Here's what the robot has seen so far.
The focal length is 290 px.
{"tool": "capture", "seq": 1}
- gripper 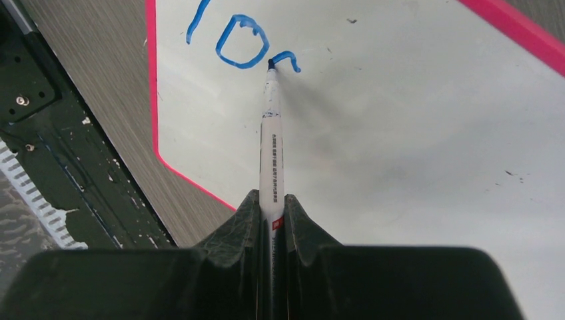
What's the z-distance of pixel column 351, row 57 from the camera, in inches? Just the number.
5.1
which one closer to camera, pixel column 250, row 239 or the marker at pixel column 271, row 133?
pixel column 250, row 239
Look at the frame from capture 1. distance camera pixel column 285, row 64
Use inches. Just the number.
5.8
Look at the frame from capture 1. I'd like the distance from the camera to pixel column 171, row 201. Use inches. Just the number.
13.6
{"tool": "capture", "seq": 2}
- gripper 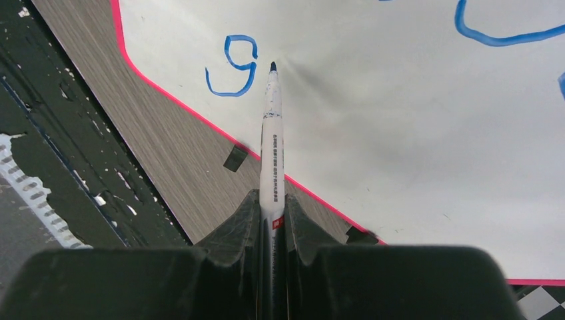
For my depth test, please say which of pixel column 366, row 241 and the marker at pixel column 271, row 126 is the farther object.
pixel column 366, row 241
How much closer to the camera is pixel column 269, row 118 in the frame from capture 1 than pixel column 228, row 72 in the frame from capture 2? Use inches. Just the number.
2.2
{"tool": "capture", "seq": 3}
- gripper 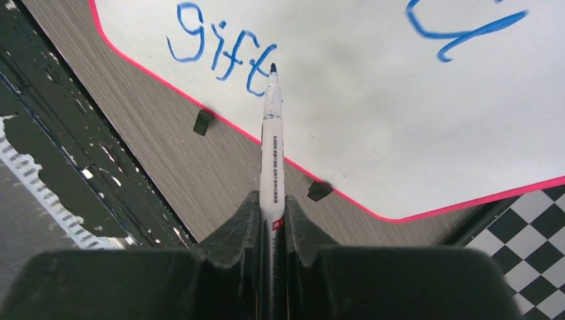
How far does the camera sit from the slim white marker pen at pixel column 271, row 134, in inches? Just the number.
5.0
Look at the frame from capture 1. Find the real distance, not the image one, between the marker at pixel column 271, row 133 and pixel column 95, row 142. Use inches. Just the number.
11.4
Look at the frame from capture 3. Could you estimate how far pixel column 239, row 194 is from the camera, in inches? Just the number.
13.6
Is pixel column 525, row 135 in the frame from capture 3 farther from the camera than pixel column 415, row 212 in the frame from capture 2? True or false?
false
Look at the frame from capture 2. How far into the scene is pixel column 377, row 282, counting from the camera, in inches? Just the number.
1.3
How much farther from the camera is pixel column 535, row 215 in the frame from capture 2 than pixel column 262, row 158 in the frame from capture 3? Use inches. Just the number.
1.4
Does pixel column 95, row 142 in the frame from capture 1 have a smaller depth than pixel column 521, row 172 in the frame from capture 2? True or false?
false
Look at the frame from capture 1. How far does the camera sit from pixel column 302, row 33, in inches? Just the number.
5.1
